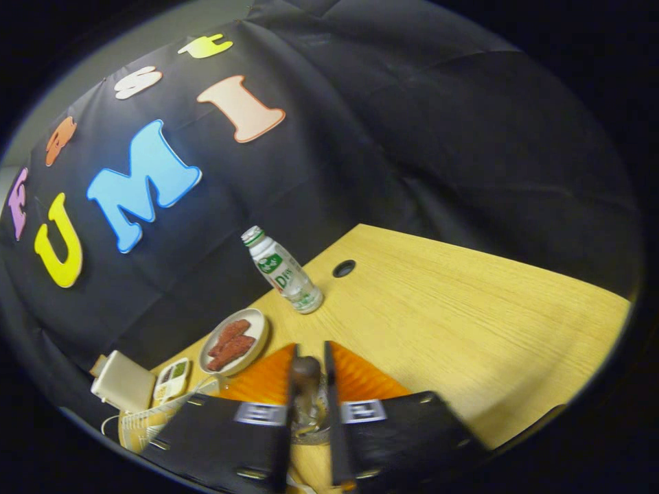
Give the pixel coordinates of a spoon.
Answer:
[306,394]

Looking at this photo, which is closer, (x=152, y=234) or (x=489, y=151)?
(x=489, y=151)

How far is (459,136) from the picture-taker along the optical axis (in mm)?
410

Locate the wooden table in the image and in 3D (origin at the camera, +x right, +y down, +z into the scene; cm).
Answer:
(473, 322), at (16.8, 9.7, 20.7)

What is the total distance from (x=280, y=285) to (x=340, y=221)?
0.35 meters

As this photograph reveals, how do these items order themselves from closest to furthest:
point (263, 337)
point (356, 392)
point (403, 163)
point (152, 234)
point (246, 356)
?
point (356, 392)
point (246, 356)
point (263, 337)
point (152, 234)
point (403, 163)

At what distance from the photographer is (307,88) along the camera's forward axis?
521 millimetres

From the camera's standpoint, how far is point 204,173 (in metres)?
0.49

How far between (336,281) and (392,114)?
52.7cm

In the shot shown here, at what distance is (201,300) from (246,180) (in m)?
0.39

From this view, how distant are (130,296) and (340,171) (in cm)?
75.8

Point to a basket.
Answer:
(143,422)

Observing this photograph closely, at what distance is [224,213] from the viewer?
0.53 metres

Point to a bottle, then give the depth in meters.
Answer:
(283, 271), 0.343 meters

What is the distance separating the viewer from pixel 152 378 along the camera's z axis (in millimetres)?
396

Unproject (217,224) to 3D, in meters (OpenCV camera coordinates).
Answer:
(-0.285, -0.069, 0.526)

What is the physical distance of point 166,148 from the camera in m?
0.43

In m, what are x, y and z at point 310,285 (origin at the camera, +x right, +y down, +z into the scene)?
(-0.032, 0.075, 0.376)

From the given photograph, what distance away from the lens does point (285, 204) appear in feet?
1.90

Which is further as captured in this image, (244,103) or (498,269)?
(244,103)

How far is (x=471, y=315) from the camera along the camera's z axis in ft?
0.71
